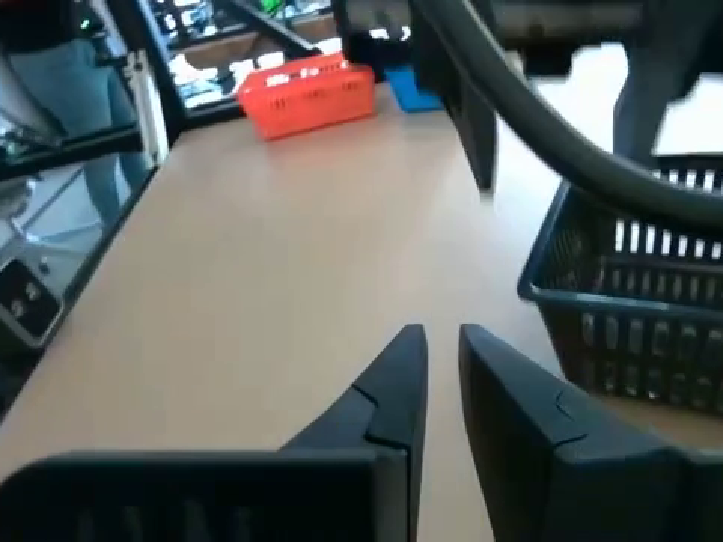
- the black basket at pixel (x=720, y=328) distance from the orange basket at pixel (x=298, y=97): 482 mm
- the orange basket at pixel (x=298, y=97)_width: 80 mm
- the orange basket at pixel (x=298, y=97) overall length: 146 mm
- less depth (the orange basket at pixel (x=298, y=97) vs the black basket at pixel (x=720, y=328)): the black basket
